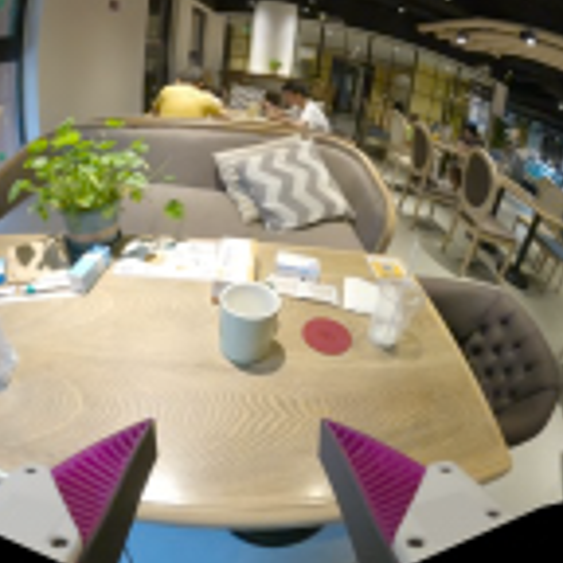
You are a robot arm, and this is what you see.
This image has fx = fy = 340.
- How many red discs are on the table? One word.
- One
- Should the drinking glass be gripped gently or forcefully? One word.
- Gently
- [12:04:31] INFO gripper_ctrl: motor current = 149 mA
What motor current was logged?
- The logged motor current was 149 mA.
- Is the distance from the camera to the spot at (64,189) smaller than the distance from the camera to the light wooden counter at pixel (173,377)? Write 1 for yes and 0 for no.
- 0
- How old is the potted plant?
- I can't tell the plant's age from a photo.
